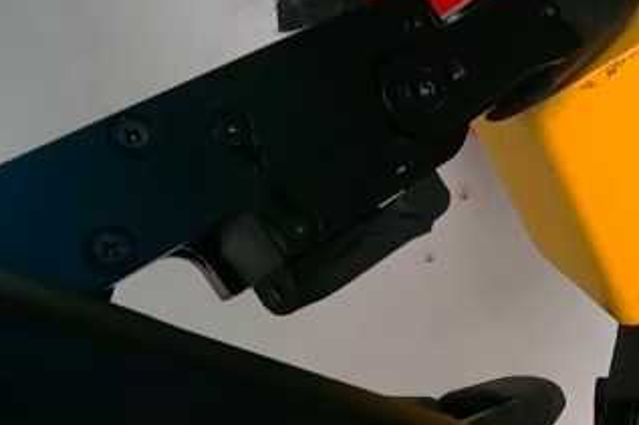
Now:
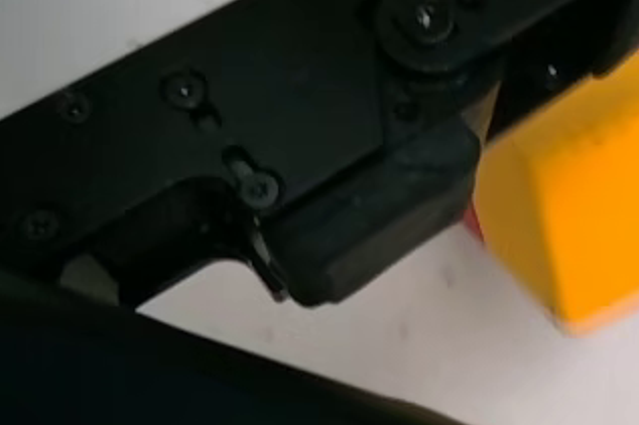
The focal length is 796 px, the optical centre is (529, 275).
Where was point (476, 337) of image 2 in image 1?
[506, 251]
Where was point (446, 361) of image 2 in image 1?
[480, 280]
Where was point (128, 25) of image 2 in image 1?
out of view
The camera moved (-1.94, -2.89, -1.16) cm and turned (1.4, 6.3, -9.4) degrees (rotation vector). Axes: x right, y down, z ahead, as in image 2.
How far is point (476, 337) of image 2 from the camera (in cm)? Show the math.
In image 1: (506, 251)
Lens distortion: small
Without the rotation = (506, 251) rotated by (-1.4, -6.3, 9.4) degrees = (421, 260)
Parallax in y = 260 - 337 = -77 px
Pixels from centre = 260 - 275 = -15 px
Depth = (focal length * move down - pixels from centre * move ahead) / parallax = (796 * (-2.89) - (-15) * (-1.16)) / (-77) = (-2300.44 - 17.4) / (-77) = -2317.84 / (-77) = 30.1 cm
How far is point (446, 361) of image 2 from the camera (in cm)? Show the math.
In image 1: (480, 280)
Lens distortion: small
Without the rotation = (480, 280) rotated by (-1.4, -6.3, 9.4) degrees = (390, 284)
Parallax in y = 284 - 361 = -77 px
Pixels from centre = 284 - 275 = 9 px
Depth = (focal length * move down - pixels from centre * move ahead) / parallax = (796 * (-2.89) - 9 * (-1.16)) / (-77) = (-2300.44 - (-10.44)) / (-77) = -2290 / (-77) = 29.7 cm
